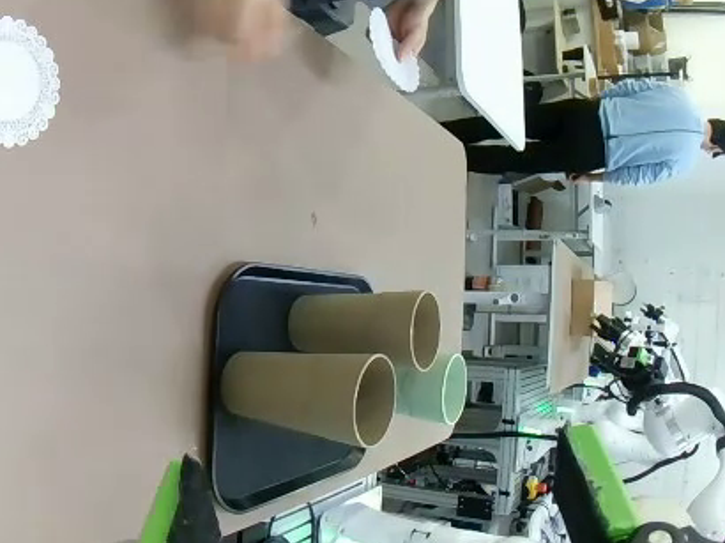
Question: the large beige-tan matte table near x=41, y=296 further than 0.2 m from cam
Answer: yes

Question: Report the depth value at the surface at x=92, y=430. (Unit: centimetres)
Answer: The surface at x=92, y=430 sits about 48.0 cm away.

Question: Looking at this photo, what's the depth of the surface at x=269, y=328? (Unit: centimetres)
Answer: Somewhere near 69.4 cm.

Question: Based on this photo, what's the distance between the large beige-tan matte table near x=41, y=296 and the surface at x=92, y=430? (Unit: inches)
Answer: They're about 4.8 in apart.

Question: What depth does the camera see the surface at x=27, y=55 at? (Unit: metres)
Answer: Around 0.414 m.

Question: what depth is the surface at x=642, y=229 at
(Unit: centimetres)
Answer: It's about 471.4 cm away.

